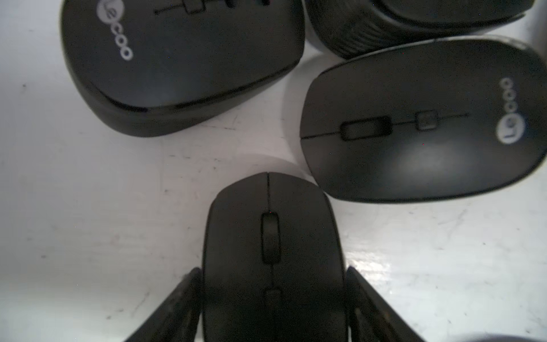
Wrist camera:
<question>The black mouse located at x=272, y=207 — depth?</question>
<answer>7.8 centimetres</answer>
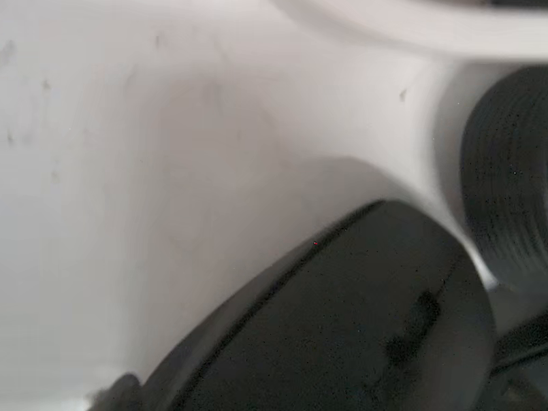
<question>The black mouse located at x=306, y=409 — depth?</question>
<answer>9.9 centimetres</answer>
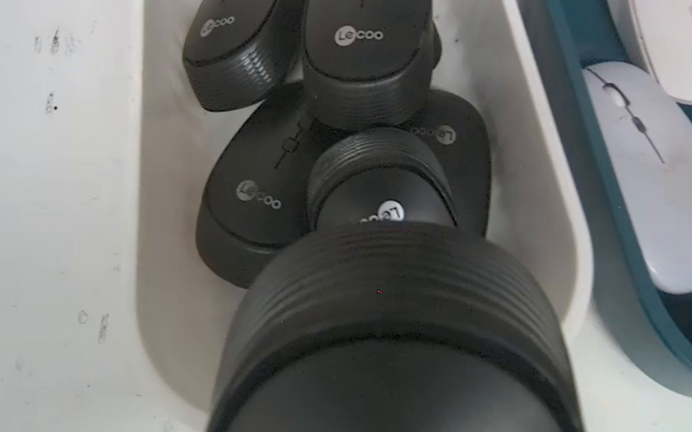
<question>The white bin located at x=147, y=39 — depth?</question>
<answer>23.2 centimetres</answer>
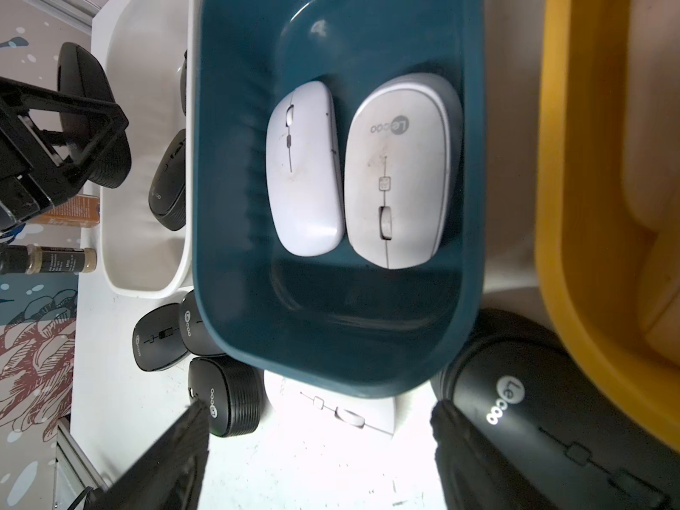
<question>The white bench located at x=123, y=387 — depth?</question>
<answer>37.8 centimetres</answer>
